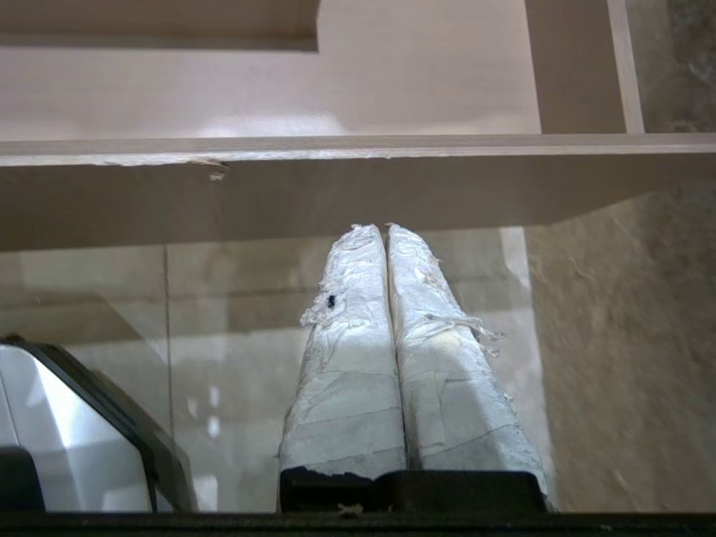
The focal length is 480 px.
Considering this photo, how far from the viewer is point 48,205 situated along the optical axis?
0.934ft

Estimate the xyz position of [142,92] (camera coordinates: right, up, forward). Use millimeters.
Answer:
(-199, 162, 431)

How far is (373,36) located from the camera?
0.486 metres

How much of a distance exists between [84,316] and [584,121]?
0.626 metres

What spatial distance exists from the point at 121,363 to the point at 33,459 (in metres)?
0.238

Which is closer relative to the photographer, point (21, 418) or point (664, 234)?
point (21, 418)

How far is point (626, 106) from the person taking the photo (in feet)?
1.330

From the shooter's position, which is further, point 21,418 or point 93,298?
point 93,298

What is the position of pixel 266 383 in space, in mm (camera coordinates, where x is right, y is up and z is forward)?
(-125, -156, 647)

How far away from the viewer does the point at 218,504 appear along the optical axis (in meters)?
0.623

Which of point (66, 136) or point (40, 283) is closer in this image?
point (66, 136)

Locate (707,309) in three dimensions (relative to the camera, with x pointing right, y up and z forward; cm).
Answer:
(33.4, -3.9, 46.7)

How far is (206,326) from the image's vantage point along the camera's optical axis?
641 millimetres

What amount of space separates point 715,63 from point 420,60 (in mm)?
268

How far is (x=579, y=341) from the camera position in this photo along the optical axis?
0.654 meters

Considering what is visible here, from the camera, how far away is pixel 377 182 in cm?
30.2

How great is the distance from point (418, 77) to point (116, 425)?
1.457 ft

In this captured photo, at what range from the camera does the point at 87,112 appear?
1.373 ft

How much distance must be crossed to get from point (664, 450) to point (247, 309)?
522 millimetres

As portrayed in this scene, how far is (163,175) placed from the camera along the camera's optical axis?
25.6 centimetres

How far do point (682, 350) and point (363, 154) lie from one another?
1.411 feet
